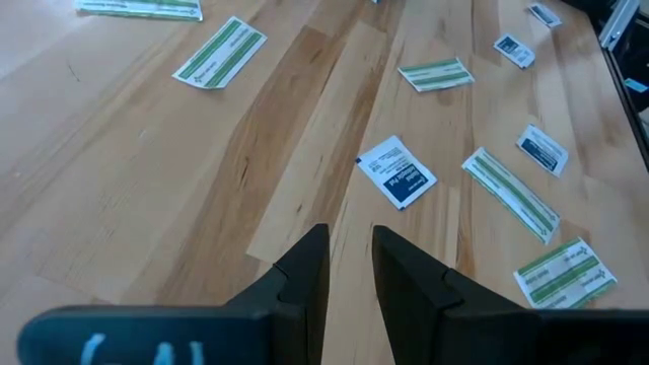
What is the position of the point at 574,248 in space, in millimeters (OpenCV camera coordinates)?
(201, 52, 264)

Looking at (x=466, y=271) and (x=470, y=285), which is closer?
(x=470, y=285)

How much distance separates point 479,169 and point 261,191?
0.613 ft

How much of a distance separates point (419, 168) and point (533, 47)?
324 millimetres

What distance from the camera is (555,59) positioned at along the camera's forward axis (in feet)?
1.447

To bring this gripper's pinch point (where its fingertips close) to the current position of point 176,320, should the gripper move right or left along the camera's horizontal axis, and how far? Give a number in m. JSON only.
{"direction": "left", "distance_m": 0.026}

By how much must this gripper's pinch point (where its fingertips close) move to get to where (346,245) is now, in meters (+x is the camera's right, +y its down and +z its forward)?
(0.002, 0.019, 0.097)

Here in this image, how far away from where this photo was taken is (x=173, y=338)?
35mm

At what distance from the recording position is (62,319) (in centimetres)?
3.4

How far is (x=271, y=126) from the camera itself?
9.41 inches

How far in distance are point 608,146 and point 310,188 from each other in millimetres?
359

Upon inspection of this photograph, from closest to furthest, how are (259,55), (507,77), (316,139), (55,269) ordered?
(55,269) → (316,139) → (259,55) → (507,77)

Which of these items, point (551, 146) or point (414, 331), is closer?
point (414, 331)

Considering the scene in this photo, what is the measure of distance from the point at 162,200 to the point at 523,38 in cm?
49.3

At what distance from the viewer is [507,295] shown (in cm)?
22.2

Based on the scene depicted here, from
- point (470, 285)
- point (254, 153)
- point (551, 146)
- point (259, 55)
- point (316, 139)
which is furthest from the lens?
point (551, 146)

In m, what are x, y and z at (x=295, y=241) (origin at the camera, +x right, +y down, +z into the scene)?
(-0.019, 0.034, 0.199)

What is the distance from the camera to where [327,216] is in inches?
8.42

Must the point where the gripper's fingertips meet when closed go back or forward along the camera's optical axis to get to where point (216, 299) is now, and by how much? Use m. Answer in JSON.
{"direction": "forward", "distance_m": 0.060}

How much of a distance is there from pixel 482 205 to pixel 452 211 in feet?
0.103

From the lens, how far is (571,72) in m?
0.432

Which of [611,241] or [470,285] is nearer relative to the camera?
[470,285]

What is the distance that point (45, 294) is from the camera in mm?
149

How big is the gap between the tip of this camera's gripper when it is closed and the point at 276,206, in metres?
0.106

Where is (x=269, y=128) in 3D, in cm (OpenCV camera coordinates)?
(-4.2, -4.1, 23.8)

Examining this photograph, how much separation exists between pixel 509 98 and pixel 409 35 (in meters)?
0.129

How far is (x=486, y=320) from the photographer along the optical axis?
0.047 metres
